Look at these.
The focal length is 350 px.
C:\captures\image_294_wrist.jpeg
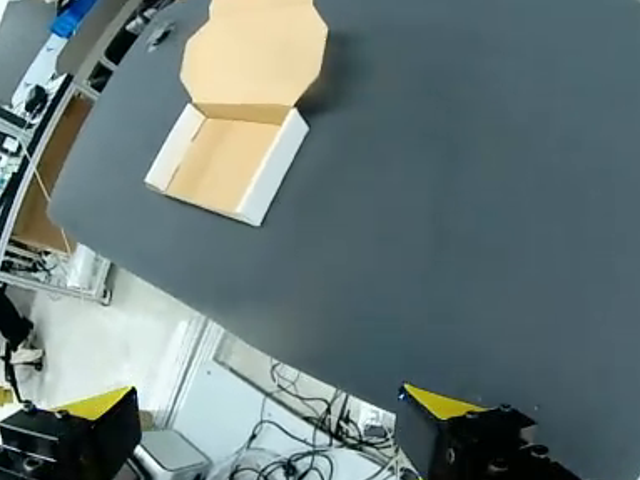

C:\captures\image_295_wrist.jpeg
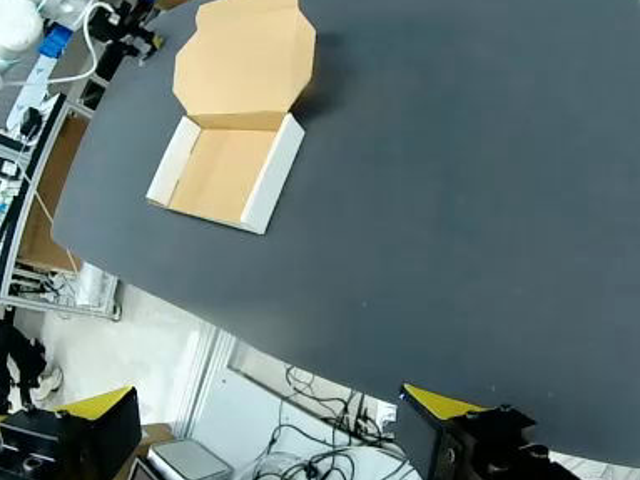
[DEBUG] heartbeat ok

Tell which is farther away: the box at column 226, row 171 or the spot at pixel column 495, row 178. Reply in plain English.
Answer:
the box at column 226, row 171
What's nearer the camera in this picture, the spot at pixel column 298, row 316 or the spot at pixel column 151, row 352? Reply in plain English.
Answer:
It's the spot at pixel column 298, row 316.
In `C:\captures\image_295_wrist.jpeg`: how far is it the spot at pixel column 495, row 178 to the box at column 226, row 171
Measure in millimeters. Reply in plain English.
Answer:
Around 334 millimetres, point to point.
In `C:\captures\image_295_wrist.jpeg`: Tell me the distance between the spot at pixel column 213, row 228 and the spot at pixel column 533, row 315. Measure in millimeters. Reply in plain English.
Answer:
Straight line: 380 millimetres.
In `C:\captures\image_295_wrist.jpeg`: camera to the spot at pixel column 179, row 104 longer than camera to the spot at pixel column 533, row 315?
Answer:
yes
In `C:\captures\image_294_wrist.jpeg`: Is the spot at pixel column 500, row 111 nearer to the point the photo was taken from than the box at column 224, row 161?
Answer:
yes
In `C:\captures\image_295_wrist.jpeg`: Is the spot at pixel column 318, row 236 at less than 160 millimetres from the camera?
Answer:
no
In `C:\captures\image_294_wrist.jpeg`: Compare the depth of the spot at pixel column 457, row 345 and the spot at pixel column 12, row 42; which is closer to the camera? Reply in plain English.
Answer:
Closer: the spot at pixel column 457, row 345
